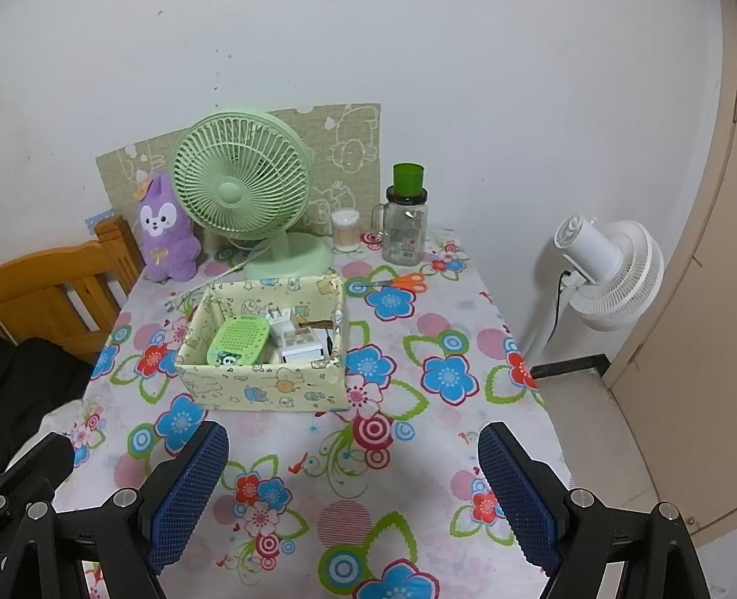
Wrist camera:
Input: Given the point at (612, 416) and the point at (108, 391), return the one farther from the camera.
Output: point at (612, 416)
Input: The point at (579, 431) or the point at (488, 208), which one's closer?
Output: point at (488, 208)
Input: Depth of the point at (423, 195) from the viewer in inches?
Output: 22.6
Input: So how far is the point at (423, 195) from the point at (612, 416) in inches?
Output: 51.0
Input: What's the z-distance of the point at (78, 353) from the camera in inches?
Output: 31.0
